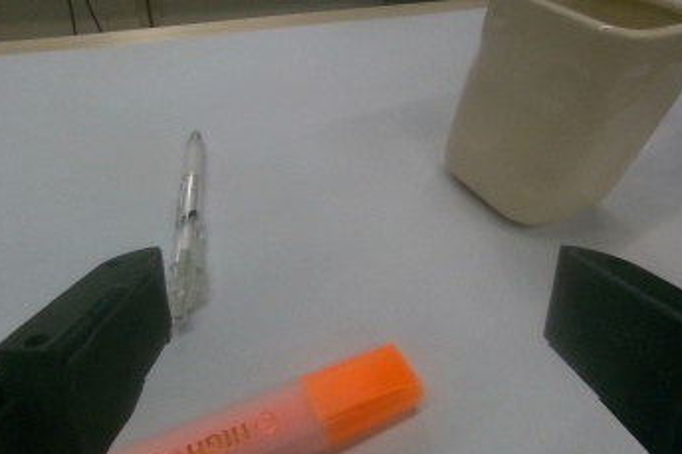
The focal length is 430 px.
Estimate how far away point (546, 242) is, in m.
0.237
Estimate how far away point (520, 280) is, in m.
0.215
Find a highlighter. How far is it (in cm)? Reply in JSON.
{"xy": [264, 437], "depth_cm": 13.7}
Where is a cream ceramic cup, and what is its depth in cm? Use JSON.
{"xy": [585, 66], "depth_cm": 17.7}
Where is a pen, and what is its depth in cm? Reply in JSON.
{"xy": [185, 280], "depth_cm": 18.7}
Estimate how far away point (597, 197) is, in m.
0.244
